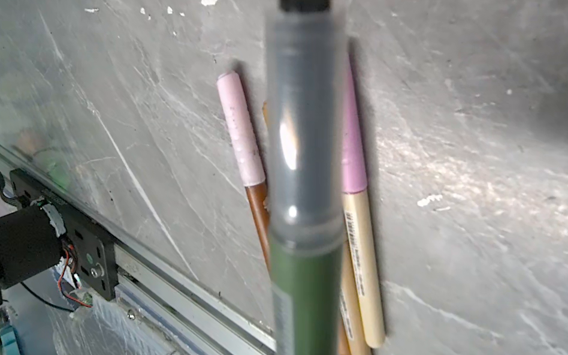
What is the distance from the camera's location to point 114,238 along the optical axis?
0.384 m

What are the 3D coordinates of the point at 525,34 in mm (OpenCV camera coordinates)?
(81, -45, 128)

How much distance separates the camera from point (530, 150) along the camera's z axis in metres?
0.139

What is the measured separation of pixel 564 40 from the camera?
122 mm

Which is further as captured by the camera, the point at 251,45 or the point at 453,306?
the point at 251,45

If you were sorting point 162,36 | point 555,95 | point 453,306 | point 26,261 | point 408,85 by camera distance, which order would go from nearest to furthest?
point 555,95 → point 408,85 → point 453,306 → point 162,36 → point 26,261

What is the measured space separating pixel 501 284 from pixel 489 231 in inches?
0.85

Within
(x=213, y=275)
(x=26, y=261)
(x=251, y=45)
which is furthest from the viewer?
(x=26, y=261)

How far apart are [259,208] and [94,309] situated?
31.9cm

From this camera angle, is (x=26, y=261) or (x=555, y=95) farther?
(x=26, y=261)

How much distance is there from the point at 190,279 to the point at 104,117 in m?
0.138

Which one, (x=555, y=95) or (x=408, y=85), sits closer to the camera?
(x=555, y=95)

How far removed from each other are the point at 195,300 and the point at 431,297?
0.196 metres

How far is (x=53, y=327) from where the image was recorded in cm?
57.5

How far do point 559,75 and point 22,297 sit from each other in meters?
0.741

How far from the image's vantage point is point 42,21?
342 millimetres

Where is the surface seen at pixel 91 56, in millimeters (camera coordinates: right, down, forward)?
(-146, -88, 310)

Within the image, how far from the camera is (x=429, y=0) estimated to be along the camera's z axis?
14.4cm

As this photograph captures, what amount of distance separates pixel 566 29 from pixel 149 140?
0.837 feet

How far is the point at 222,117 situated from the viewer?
0.779 ft

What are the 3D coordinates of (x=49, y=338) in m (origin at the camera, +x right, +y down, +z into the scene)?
(-0.337, 0.215, 0.613)

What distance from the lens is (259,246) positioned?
0.829 feet

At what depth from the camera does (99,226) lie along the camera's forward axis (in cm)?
39.1
